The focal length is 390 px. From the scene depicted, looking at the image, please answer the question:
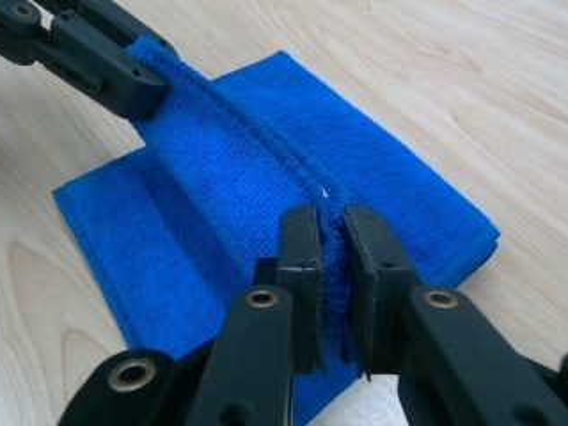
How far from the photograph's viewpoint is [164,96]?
14.8 centimetres

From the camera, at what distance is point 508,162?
208 mm

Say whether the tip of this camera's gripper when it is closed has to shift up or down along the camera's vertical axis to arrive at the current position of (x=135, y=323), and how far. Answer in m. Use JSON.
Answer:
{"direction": "down", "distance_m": 0.038}

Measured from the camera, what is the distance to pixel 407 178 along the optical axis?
173 mm

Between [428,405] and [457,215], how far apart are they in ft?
0.378

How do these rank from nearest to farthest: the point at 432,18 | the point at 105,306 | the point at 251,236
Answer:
the point at 251,236
the point at 105,306
the point at 432,18

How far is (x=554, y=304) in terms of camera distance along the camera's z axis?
0.163m

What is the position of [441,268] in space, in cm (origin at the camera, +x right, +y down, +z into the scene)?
(5.6, 2.0, 13.7)

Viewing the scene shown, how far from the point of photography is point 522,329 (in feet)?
0.515

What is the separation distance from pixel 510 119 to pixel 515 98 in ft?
0.071

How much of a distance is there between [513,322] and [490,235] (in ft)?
0.130

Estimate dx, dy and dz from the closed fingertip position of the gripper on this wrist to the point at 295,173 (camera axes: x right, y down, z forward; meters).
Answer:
(-0.009, -0.017, -0.010)

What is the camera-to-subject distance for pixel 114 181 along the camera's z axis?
18.9 cm

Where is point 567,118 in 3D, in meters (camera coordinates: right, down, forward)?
(0.171, -0.057, 0.227)

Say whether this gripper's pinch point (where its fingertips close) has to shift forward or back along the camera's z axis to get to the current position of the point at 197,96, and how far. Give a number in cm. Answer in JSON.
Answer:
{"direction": "forward", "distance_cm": 2.5}

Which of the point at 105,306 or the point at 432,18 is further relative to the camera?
the point at 432,18

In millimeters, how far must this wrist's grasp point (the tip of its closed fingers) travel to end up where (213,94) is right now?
60

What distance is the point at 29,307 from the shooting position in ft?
0.548

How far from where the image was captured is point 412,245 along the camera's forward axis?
14.9 cm

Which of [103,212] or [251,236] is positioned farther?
[103,212]

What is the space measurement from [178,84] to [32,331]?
0.118 meters

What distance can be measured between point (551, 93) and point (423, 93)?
8.2cm

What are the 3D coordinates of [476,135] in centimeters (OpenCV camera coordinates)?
(11.2, -4.5, 22.0)

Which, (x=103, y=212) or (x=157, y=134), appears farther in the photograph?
(x=103, y=212)

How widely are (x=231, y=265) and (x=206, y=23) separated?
0.209 m

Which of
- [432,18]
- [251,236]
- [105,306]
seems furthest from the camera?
[432,18]

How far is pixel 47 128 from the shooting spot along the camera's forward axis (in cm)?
22.8
